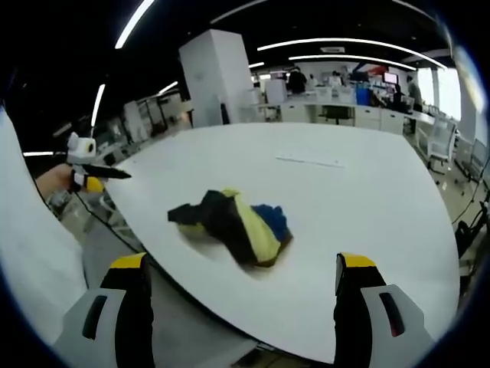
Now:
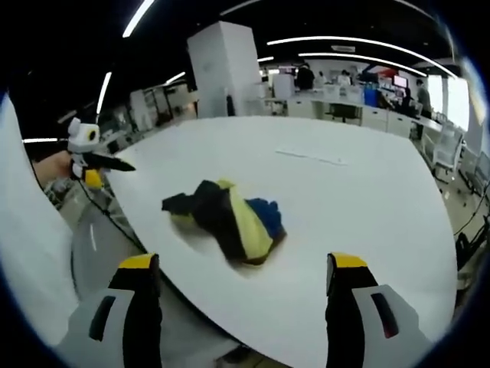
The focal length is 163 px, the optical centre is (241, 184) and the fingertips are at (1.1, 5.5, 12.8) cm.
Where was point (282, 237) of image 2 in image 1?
[289, 240]
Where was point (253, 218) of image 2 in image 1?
[261, 224]
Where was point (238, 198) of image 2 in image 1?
[244, 206]
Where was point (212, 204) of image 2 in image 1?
[219, 212]
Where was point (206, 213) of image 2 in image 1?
[214, 222]
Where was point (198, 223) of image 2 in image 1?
[208, 232]
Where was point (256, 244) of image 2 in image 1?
[265, 248]
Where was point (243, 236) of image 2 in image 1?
[252, 241]
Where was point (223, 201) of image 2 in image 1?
[230, 209]
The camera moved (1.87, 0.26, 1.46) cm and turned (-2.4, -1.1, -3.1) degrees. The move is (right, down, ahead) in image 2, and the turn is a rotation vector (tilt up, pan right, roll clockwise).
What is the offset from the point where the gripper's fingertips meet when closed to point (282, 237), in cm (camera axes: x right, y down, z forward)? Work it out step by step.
Same point in image 1: (289, 240)
Lens distortion: small
With the camera's turn undone = (289, 240) rotated by (2.4, 1.1, 3.1) degrees = (289, 235)
Disparity in x = 289 - 282 = 7 px, too small to triangulate
Depth by eye: about 31.4 cm
Right of the camera: about 8.4 cm
Down from the camera: about 10.9 cm
From the fingertips = (right, down, depth) - fingertips = (8.4, 10.9, 31.4) - (1.1, 5.5, 12.8) = (7.3, 5.4, 18.6) cm
Between the fingers? no
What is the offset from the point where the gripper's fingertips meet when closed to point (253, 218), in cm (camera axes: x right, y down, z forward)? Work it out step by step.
Same point in image 1: (261, 224)
Lens distortion: small
With the camera's turn undone = (261, 224) rotated by (2.4, 1.1, 3.1) degrees = (262, 218)
Disparity in x = 262 - 253 = 9 px, too small to triangulate
Depth by eye: about 32.9 cm
Right of the camera: about 2.5 cm
Down from the camera: about 7.0 cm
From the fingertips = (right, down, depth) - fingertips = (2.5, 7.0, 32.9) - (1.1, 5.5, 12.8) = (1.4, 1.5, 20.1) cm
Between the fingers? no
